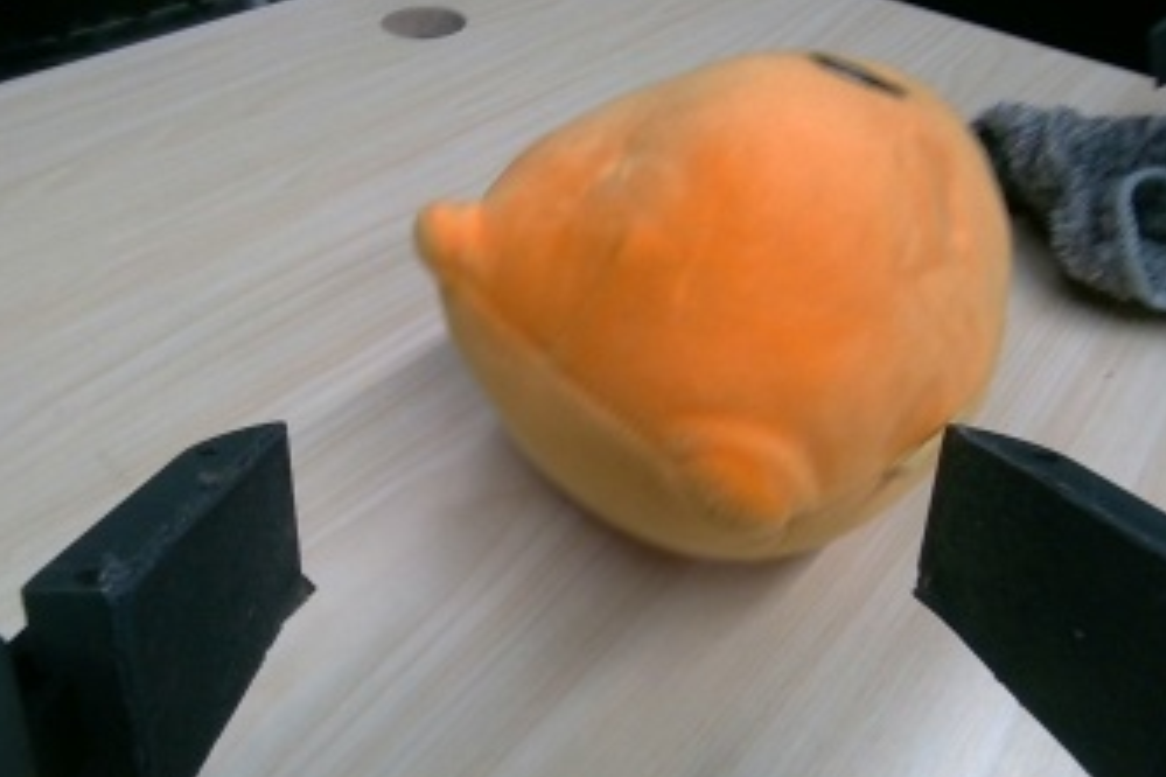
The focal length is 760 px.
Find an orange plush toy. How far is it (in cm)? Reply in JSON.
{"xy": [719, 271], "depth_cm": 14.1}
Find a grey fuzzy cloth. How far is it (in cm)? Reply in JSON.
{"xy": [1153, 190], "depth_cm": 26.4}
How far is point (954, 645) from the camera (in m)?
0.188
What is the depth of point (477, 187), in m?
0.324
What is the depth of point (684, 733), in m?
0.173
